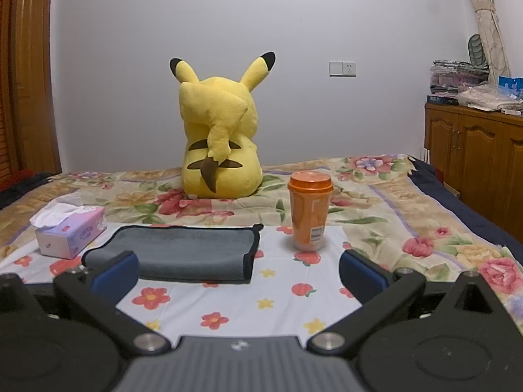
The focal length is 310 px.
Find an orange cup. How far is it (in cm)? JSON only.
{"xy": [311, 189], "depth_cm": 51.3}
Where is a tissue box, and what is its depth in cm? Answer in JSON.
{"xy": [64, 241], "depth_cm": 51.2}
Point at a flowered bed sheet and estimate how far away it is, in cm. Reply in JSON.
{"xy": [397, 226], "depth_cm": 64.7}
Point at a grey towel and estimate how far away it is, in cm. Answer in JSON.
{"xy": [171, 253], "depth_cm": 53.4}
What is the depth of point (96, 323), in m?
0.06
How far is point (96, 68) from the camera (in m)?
1.82
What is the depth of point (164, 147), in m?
1.95
